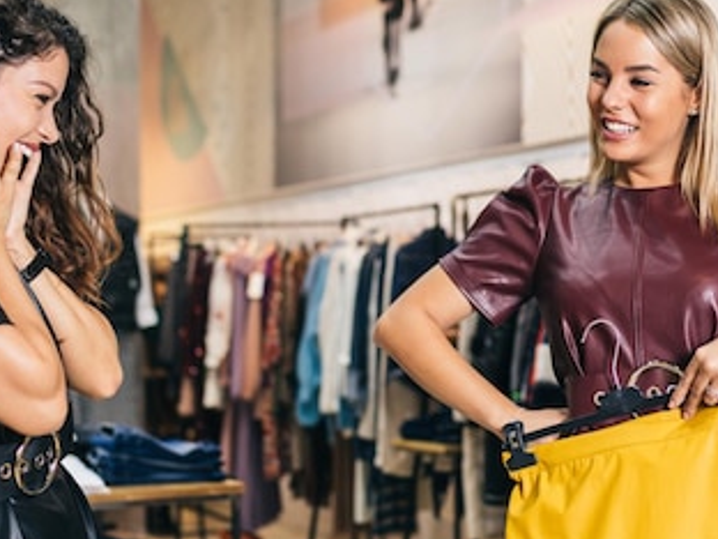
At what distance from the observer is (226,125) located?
9.07m

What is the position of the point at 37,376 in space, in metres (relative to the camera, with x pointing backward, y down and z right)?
(-1.68, 0.13, -0.38)

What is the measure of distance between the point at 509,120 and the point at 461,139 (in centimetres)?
45

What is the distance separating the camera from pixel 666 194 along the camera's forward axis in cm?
197

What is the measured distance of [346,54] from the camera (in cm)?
754

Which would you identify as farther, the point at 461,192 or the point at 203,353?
the point at 203,353

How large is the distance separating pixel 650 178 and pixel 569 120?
367 centimetres

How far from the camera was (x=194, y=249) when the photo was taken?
789 centimetres

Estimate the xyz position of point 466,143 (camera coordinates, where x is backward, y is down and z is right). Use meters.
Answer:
(-6.42, -0.57, 0.49)

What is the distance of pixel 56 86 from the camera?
72.5 inches

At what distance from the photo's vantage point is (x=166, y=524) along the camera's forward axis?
8.15 m

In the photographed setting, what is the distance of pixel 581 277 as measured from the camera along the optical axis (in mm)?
1973

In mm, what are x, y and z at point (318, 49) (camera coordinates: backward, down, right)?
(-7818, -1213, -220)

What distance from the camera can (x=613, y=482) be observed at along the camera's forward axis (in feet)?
5.92

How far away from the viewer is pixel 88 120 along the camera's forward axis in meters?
2.03

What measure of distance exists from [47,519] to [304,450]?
5.14 m

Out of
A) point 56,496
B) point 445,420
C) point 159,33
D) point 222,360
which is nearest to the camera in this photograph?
point 56,496

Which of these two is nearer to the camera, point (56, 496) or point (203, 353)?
point (56, 496)

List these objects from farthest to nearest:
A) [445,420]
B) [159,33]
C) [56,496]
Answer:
1. [159,33]
2. [445,420]
3. [56,496]

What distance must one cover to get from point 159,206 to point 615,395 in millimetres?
8721

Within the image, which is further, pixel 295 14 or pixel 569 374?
pixel 295 14

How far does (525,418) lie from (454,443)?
3.66 m

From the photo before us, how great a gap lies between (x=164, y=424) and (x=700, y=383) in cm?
709
